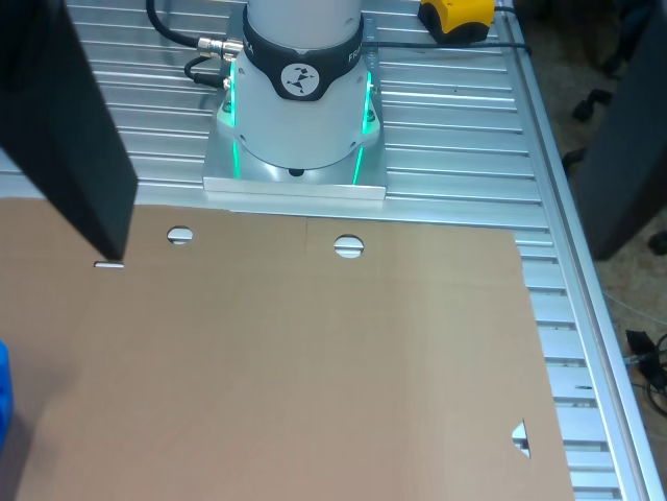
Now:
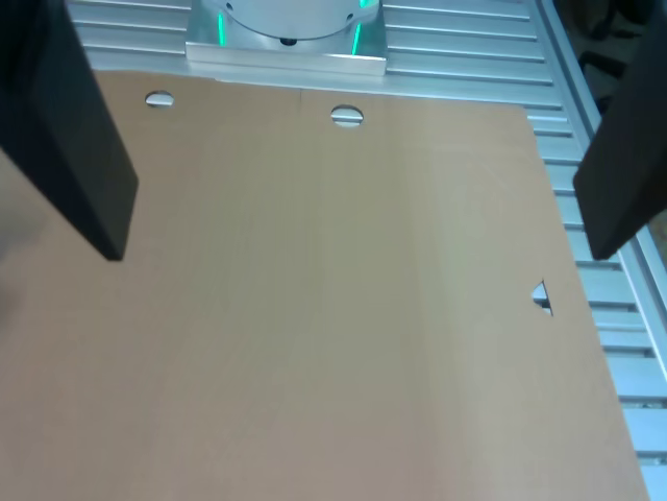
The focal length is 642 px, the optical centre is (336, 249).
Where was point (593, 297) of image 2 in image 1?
[568, 436]
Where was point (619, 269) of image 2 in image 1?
[594, 406]
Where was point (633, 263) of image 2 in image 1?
[606, 396]
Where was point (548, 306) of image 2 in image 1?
[527, 447]
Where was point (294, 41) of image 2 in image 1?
[301, 171]
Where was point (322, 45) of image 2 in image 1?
[327, 173]
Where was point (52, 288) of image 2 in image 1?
[85, 437]
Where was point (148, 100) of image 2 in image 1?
[170, 235]
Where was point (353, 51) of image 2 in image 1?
[354, 181]
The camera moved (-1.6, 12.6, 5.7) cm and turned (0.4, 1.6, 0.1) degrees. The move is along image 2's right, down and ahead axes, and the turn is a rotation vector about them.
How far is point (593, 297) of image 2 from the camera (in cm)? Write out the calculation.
Match in image 1: (568, 436)
Lens distortion: small
Without the rotation = (568, 436) rotated by (-0.4, -1.6, -0.1) degrees = (549, 439)
Disparity in y = 439 - 297 = 142 px
Pixels from centre = 439 - 249 = 190 px
Depth = (focal length · move down - pixels from centre · move ahead) / disparity = (642 · 12.6 - 190 · 5.7) / 142 = (8089.2 - 1083) / 142 = 7006.2 / 142 = 49.3 cm
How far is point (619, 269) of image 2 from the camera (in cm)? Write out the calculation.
Match in image 1: (594, 406)
Lens distortion: small
Without the rotation = (594, 406) rotated by (-0.4, -1.6, -0.1) degrees = (574, 409)
Disparity in y = 409 - 269 = 140 px
Pixels from centre = 409 - 249 = 160 px
Depth = (focal length · move down - pixels from centre · move ahead) / disparity = (642 · 12.6 - 160 · 5.7) / 140 = (8089.2 - 912) / 140 = 7177.2 / 140 = 51.3 cm
